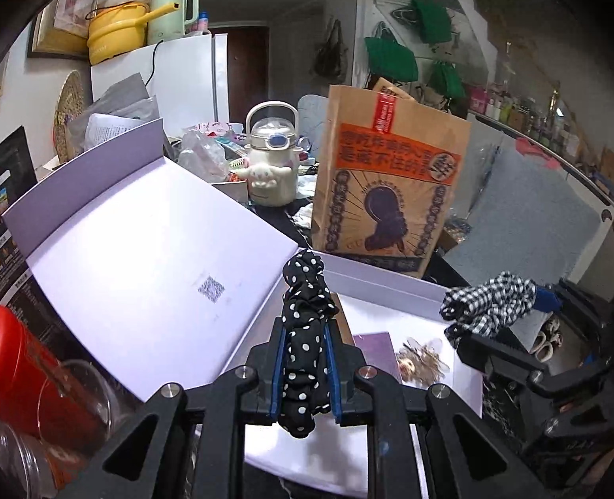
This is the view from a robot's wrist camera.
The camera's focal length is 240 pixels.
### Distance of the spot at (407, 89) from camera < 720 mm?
No.

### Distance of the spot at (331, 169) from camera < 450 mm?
Yes.

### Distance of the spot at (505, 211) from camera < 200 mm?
No.

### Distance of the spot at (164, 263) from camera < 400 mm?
Yes.

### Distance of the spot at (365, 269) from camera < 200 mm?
No.

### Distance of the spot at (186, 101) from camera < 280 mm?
No.

